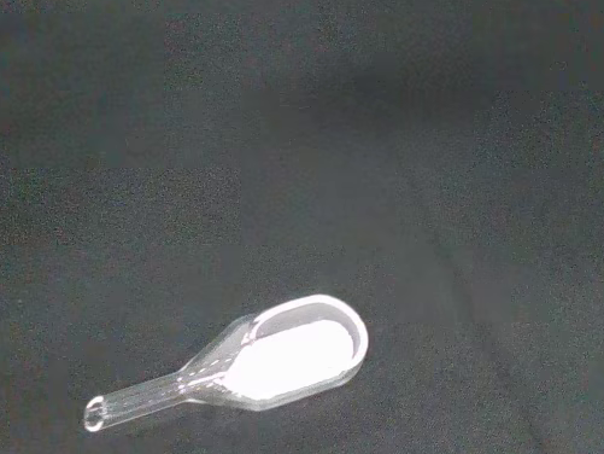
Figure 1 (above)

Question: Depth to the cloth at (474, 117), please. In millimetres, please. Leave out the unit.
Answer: 375

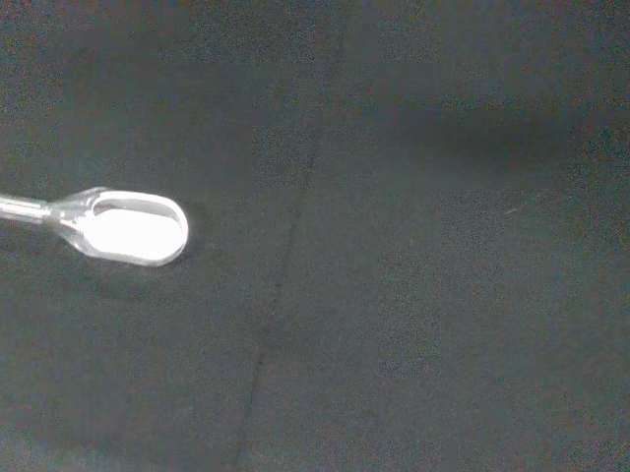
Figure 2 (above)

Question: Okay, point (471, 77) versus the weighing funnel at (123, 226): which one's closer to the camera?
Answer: weighing funnel at (123, 226)

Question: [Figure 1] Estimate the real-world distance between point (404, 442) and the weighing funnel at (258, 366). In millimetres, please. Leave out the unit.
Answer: 62

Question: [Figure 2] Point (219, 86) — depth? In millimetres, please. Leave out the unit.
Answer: 368

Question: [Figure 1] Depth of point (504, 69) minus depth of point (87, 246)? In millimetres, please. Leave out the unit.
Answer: 71

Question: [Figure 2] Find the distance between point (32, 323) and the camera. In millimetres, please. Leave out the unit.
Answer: 298

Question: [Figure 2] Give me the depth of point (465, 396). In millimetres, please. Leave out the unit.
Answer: 296

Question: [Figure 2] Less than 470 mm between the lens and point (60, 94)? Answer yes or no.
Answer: Yes.

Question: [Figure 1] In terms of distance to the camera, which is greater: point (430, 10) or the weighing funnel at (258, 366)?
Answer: point (430, 10)

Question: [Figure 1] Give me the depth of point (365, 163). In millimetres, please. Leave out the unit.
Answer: 356

